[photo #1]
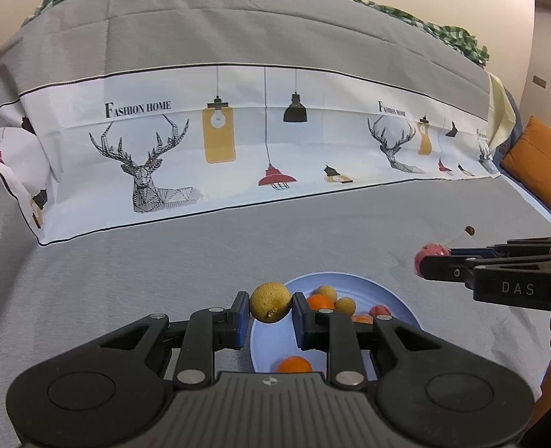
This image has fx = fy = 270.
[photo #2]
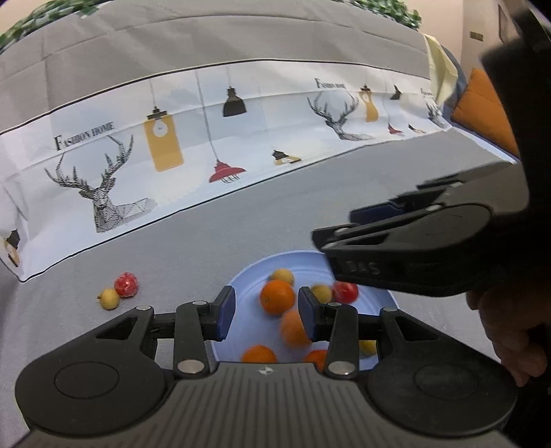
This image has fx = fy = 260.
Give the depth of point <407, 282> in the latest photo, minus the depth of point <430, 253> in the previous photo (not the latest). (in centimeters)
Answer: -10.5
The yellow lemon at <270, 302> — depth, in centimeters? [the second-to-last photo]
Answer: 13.9
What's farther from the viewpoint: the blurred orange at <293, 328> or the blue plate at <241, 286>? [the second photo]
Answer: blue plate
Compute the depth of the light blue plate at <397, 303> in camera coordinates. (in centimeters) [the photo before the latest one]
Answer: 30.1
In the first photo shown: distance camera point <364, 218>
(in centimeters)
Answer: 47.1
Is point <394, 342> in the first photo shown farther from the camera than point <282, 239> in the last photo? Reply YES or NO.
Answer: NO
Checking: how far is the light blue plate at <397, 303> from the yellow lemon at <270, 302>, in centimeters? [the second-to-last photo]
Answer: 23.1
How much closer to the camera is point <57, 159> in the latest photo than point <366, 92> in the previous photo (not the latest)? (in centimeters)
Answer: 23.7
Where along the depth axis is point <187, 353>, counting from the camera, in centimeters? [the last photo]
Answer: 6.6
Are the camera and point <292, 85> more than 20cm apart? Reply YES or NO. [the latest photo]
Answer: YES
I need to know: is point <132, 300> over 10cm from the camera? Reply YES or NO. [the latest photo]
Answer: YES
